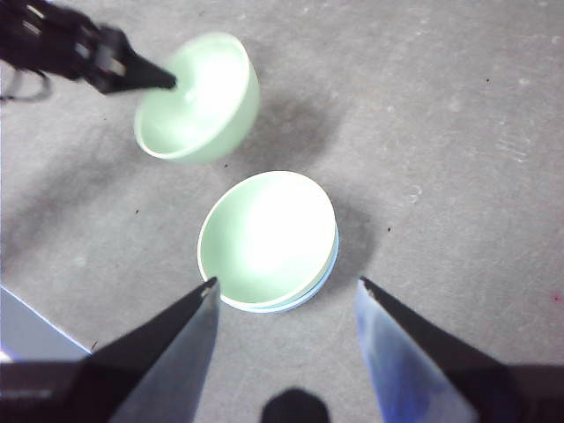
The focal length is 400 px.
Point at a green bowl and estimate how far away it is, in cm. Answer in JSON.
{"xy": [195, 122], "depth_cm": 47.8}
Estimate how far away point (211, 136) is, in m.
0.37
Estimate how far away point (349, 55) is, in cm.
55.6
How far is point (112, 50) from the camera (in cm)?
37.0
